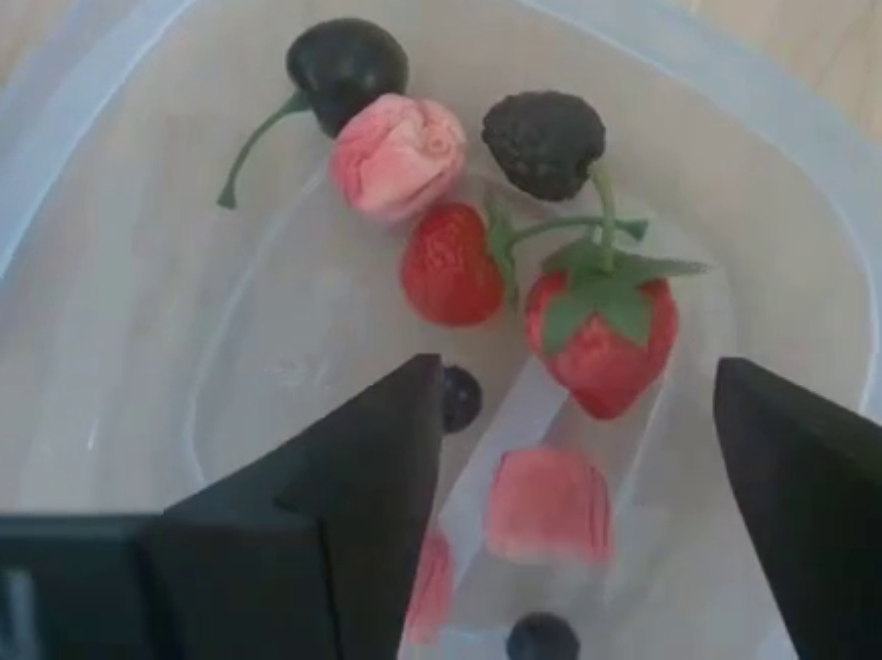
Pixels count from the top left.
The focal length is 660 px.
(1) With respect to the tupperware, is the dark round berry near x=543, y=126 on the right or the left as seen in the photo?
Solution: right
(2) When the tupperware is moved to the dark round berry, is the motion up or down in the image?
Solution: up
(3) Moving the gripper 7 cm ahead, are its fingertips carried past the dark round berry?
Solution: yes
